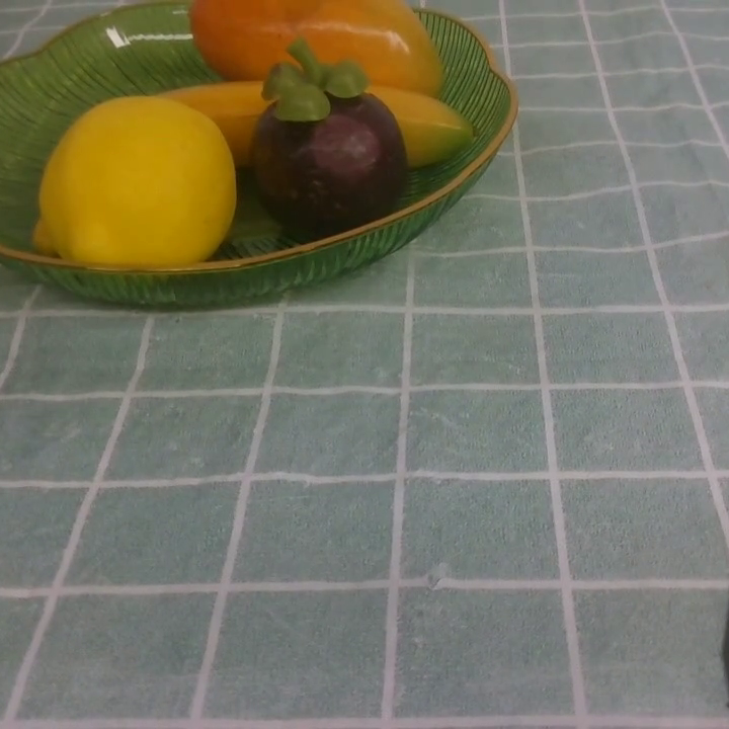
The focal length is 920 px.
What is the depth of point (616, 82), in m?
0.477
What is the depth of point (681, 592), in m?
0.252
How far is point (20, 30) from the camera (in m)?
0.568
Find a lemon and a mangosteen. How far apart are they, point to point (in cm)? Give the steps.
Lemon: at (141, 183), depth ~ 32.0 cm
Mangosteen: at (329, 158), depth ~ 33.9 cm
Difference in the image plane ~ 6.5 cm
Depth difference = 33.9 - 32.0 = 1.9 cm
Distance = sqrt(difference in the image plane**2 + depth difference**2) = sqrt(6.5**2 + 1.9**2) = 6.8 cm
